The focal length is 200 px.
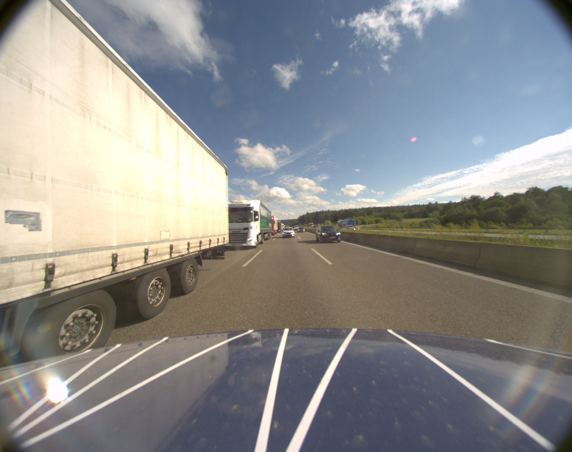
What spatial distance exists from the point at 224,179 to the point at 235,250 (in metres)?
8.38

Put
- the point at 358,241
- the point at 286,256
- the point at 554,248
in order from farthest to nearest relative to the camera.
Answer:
1. the point at 358,241
2. the point at 286,256
3. the point at 554,248

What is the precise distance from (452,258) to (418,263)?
1.18 metres

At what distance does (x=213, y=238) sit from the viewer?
21.1ft

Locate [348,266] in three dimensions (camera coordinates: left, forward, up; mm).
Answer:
(-2514, 8208, -1555)

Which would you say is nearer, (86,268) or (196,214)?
(86,268)

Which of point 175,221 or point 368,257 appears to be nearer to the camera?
point 175,221

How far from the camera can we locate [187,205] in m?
4.68

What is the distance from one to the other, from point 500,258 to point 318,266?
5762 millimetres

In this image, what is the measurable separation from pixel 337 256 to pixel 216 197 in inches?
281

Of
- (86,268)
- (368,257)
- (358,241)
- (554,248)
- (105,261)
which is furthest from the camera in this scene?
(358,241)

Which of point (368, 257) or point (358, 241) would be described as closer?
point (368, 257)

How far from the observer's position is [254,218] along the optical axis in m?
15.7

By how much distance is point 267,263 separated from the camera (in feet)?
31.0

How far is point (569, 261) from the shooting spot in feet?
15.5

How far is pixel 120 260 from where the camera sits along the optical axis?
2.81 metres

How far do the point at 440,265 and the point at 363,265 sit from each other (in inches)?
122

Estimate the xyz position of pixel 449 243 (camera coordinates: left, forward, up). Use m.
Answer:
(-6.88, 8.50, -0.65)

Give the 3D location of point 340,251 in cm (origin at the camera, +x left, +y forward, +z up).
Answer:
(-349, 1317, -149)

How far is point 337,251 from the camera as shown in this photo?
42.7ft

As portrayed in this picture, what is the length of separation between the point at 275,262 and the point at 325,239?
1077 cm

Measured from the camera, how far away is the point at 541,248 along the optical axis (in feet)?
21.0

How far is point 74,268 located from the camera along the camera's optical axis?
2241mm
